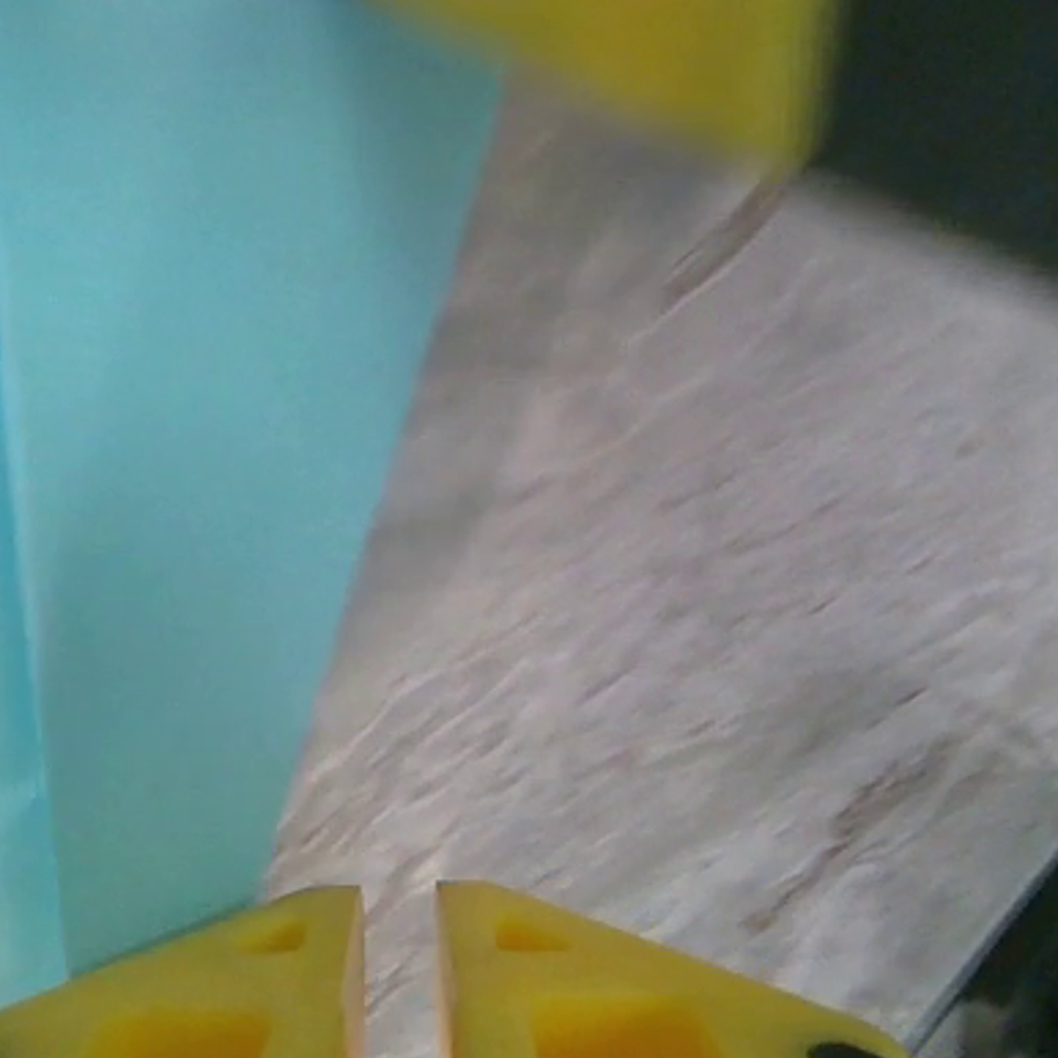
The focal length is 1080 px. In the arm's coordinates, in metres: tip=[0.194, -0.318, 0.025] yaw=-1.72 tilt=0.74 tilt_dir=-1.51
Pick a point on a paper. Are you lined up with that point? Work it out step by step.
Paper: at (176, 426)
Where the gripper would land if it went straight down: (294, 867)
Error right in the picture ≈ -0.011 m
Error up in the picture ≈ 0.044 m
Picture right, in the arm's axes = (cos(yaw), sin(yaw)) = (cos(-1.72), sin(-1.72)) = (-0.149, -0.989)
Picture up, in the arm's axes = (-sin(yaw), cos(yaw)) = (0.989, -0.149)
Move = error right × picture right + error up × picture up = -0.011 × (-0.149, -0.989) + 0.044 × (0.989, -0.149) = (0.045, 0.004) m
New position = tip + move = (0.194, -0.318) + (0.045, 0.004) = (0.239, -0.314) m
Length of the move = √(0.045² + 0.004²) = 0.045 m
Lined up (within 0.02 m)? 0.045 ≥ 0.02, so no
